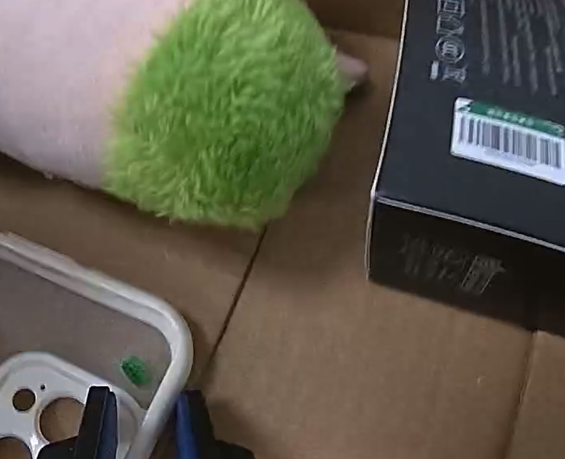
What depth does the camera see point (152, 191) at in mm? Digits only. Answer: 113
From where this photo was taken, how far away is the black carton located at (542, 164) in mm? Digits only. Answer: 104
How much distance lies between the plush toy located at (58, 35) and the black carton located at (542, 164), point to point in mm? Digits only. Answer: 112
